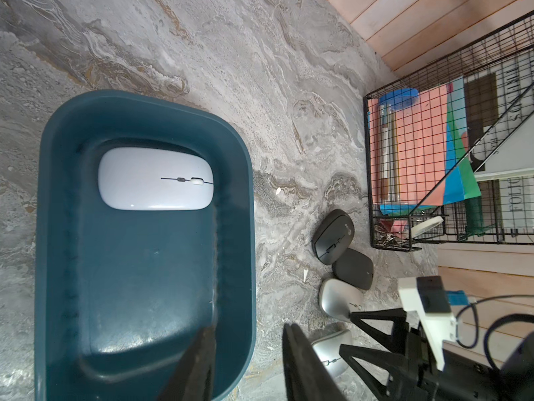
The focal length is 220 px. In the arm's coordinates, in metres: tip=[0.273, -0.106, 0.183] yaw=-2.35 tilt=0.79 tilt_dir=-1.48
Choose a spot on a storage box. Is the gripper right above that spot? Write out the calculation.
Storage box: at (55, 209)
Going straight down, the gripper lands at: (160, 272)
Gap right in the image ≈ -0.083 m
Gap up in the image ≈ 0.054 m
Image right, in the arm's axes = (cos(yaw), sin(yaw)) = (cos(-2.35), sin(-2.35)) = (-0.703, -0.711)
Image up, in the arm's axes = (-sin(yaw), cos(yaw)) = (0.711, -0.703)
Move = gap right × image right + gap up × image up = -0.083 × (-0.703, -0.711) + 0.054 × (0.711, -0.703) = (0.097, 0.021) m
Goal = tip + move = (0.273, -0.106) + (0.097, 0.021) = (0.370, -0.085) m
Length of the move = √(0.097² + 0.021²) = 0.099 m
Lined up (within 0.02 m)? 0.099 ≥ 0.02, so no
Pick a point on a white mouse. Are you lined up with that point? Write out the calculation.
White mouse: at (156, 178)
Going straight down, the gripper lands at: (160, 272)
Gap right in the image ≈ -0.013 m
Gap up in the image ≈ 0.087 m
Image right, in the arm's axes = (cos(yaw), sin(yaw)) = (cos(-2.35), sin(-2.35)) = (-0.703, -0.711)
Image up, in the arm's axes = (-sin(yaw), cos(yaw)) = (0.711, -0.703)
Move = gap right × image right + gap up × image up = -0.013 × (-0.703, -0.711) + 0.087 × (0.711, -0.703) = (0.071, -0.052) m
Goal = tip + move = (0.273, -0.106) + (0.071, -0.052) = (0.344, -0.158) m
Length of the move = √(0.071² + (-0.052)²) = 0.088 m
Lined up (within 0.02 m)? 0.088 ≥ 0.02, so no
